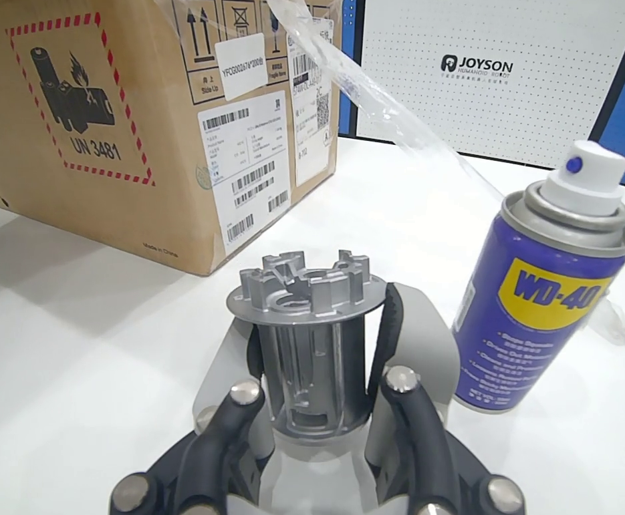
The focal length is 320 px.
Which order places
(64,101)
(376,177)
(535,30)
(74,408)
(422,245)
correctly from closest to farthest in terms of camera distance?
1. (74,408)
2. (64,101)
3. (422,245)
4. (376,177)
5. (535,30)

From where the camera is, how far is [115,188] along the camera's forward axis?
22.6 centimetres

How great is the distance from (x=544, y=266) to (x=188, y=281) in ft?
0.687

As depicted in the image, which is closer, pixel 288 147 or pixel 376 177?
pixel 288 147

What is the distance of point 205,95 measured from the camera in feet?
0.651

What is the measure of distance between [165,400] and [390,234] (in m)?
0.203

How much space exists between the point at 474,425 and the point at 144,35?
0.781ft

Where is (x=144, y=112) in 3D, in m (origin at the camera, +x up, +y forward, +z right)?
(0.075, 0.181, -0.090)

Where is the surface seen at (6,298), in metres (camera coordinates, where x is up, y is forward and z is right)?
(-0.029, 0.220, -0.210)

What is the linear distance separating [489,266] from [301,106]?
0.761 feet

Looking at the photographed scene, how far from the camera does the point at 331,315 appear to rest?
0.091m

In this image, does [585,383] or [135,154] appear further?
[135,154]

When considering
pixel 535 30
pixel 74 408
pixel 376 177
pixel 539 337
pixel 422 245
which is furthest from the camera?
pixel 535 30

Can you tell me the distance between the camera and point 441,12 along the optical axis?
1.896 metres

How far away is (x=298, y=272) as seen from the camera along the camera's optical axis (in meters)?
0.116

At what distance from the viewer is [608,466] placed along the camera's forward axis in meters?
0.117

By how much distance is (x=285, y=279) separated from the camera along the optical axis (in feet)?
0.368

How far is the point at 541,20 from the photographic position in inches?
66.55

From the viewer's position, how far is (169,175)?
0.200 m

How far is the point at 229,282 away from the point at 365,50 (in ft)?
7.890

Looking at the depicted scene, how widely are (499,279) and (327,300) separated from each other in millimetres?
63

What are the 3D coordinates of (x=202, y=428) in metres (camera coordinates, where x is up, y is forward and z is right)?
(-0.043, 0.076, -0.028)

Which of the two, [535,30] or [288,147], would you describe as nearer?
[288,147]
